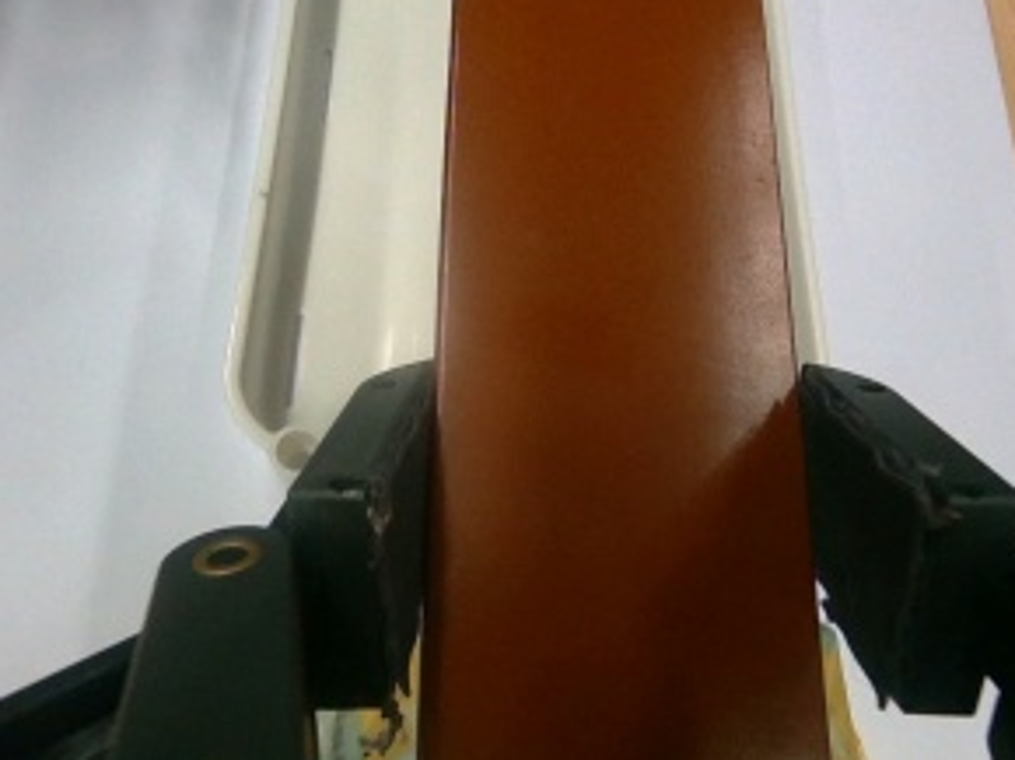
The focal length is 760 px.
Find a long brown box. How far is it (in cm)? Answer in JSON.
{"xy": [621, 663], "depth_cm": 8.3}
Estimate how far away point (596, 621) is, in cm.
8.4
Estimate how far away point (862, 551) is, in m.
0.080
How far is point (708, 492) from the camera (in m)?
0.088
